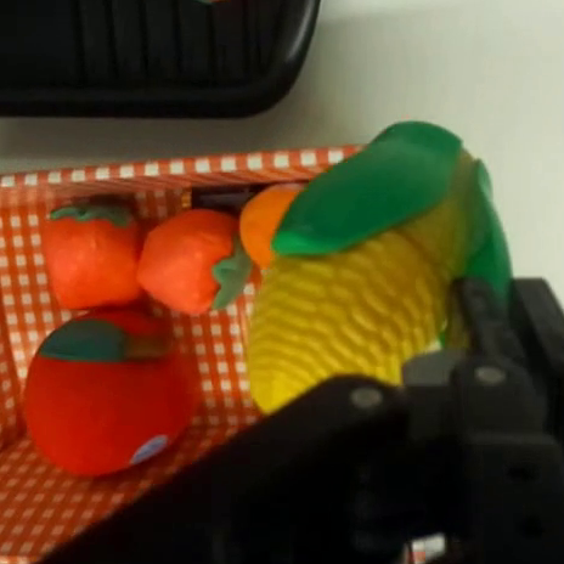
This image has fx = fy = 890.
Q1. Which is the far one, the red toy at (x=110, y=407) or the corn plush toy at (x=390, y=229)?
A1. the red toy

Q2. Can you estimate how wide the red toy at (x=110, y=407) actually is in inches?
A2. ~3.0 inches

